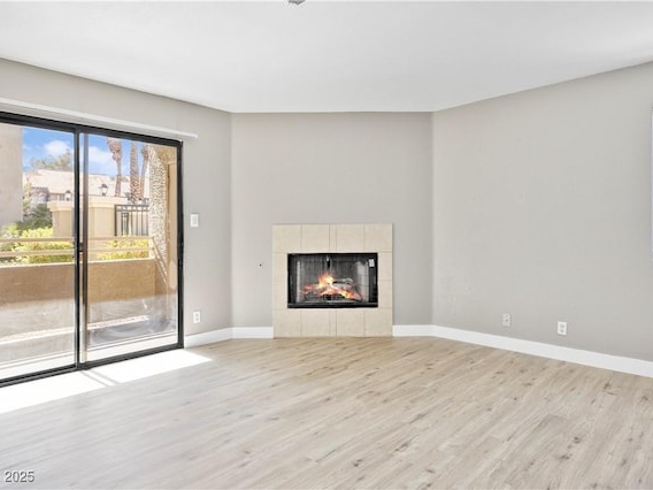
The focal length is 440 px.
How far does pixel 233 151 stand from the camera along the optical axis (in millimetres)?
5050

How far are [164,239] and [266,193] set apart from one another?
47.7 inches

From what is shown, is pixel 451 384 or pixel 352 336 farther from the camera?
pixel 352 336

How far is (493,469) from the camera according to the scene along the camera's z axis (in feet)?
7.22

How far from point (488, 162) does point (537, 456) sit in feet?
10.2

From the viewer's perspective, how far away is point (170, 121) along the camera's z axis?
14.8 feet

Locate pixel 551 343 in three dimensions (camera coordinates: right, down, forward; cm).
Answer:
(215, 94, 415)

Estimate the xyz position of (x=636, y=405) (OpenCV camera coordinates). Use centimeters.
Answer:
(213, 110, 298)

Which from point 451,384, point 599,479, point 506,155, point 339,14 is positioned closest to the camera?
point 599,479

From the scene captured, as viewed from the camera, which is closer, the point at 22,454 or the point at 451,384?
the point at 22,454

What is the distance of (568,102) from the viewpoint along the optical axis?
13.1 feet

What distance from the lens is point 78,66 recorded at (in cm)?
361

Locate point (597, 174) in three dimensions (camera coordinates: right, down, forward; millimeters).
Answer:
(2389, -623, 3825)

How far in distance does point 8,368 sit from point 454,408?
347cm

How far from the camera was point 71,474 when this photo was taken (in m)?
2.22

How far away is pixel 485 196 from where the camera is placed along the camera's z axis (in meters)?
4.64

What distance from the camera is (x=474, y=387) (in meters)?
3.37

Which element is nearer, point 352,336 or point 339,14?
point 339,14

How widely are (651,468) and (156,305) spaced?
412 centimetres

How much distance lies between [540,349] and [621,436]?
1.71 metres

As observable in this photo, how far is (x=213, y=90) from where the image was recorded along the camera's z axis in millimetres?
4207

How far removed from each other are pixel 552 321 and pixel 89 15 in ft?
14.6

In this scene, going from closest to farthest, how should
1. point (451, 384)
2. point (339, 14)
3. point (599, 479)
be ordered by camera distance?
point (599, 479)
point (339, 14)
point (451, 384)
